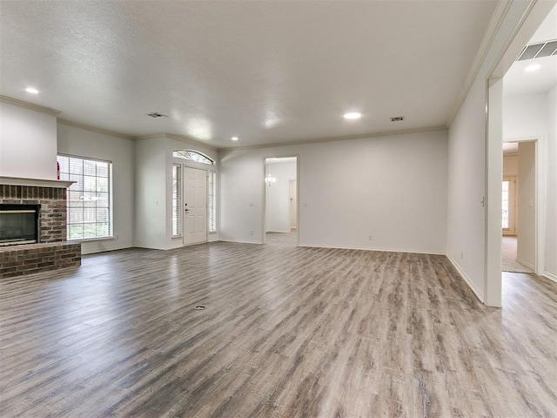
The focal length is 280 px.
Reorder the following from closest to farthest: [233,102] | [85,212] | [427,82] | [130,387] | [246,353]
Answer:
1. [130,387]
2. [246,353]
3. [427,82]
4. [233,102]
5. [85,212]

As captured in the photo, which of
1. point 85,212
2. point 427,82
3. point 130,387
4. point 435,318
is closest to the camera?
point 130,387

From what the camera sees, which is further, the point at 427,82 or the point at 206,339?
the point at 427,82

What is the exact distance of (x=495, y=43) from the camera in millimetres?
2609

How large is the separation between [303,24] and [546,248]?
15.8 ft

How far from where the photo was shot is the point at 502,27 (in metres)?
2.40

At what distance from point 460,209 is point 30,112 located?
7248mm

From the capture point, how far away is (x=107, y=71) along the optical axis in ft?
11.4

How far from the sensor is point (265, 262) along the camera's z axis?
17.4 feet

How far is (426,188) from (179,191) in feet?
19.2

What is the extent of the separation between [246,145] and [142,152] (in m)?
2.70

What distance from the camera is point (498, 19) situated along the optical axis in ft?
7.91

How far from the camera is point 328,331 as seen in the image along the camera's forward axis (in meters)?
2.41

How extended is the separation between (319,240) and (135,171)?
4.99 meters

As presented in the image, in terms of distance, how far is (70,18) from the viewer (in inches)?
98.0

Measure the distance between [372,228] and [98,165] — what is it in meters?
6.48

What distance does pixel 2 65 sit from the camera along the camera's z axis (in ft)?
11.0

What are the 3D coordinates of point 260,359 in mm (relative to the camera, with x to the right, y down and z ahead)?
(-126, 1057, 1976)

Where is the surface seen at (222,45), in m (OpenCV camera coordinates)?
(-0.58, -1.69, 2.91)

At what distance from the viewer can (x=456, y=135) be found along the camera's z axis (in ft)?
16.1

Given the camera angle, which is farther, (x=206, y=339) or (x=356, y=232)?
(x=356, y=232)

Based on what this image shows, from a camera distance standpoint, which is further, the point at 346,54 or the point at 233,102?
the point at 233,102

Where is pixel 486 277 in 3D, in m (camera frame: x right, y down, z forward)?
(2.21, 0.73, 2.99)
